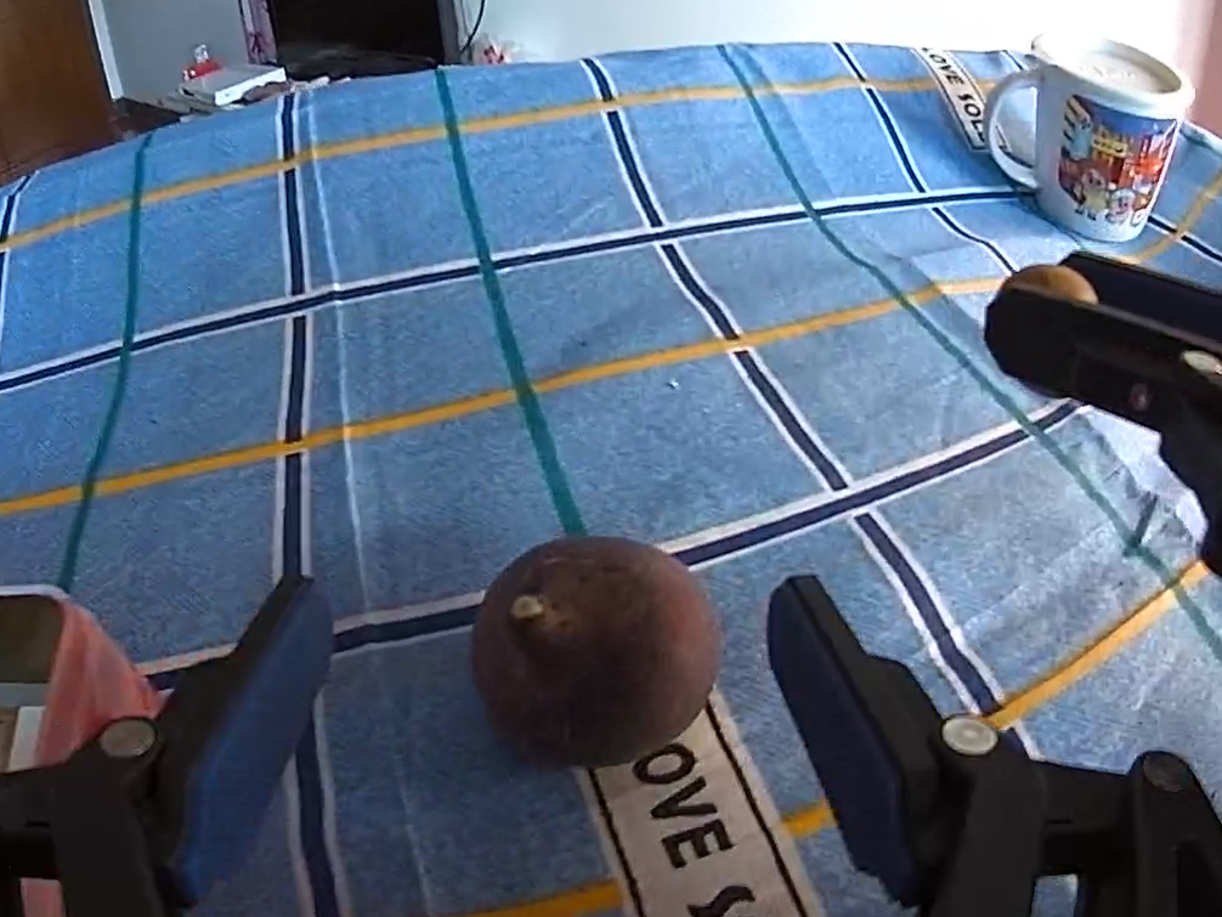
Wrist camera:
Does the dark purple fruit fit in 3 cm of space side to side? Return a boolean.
false

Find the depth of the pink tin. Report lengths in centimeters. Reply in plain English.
I'd estimate 12 cm.

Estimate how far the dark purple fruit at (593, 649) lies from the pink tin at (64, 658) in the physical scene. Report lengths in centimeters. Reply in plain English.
About 11 cm apart.

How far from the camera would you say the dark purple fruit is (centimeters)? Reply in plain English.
13 cm.

